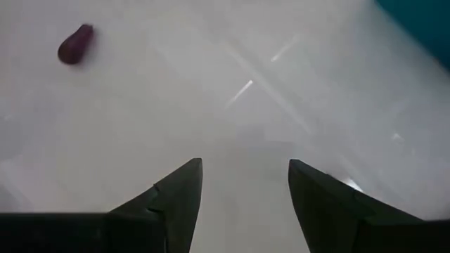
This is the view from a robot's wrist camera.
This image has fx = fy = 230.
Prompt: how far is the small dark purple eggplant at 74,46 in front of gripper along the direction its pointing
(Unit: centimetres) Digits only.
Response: 21.0

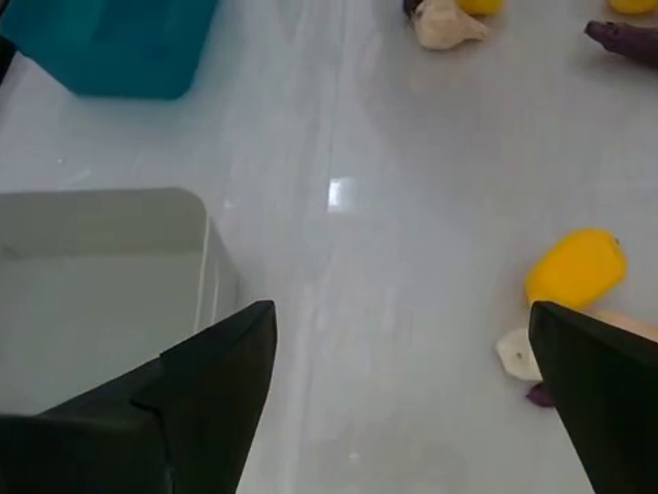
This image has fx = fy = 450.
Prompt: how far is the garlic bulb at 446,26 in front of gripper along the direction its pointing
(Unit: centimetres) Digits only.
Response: 31.2

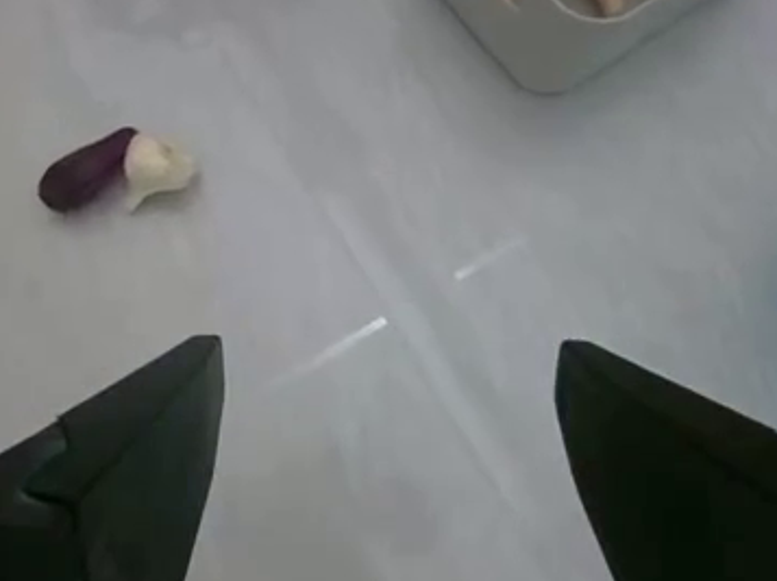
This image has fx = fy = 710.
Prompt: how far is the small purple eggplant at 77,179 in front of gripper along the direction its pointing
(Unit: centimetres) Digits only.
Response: 24.4

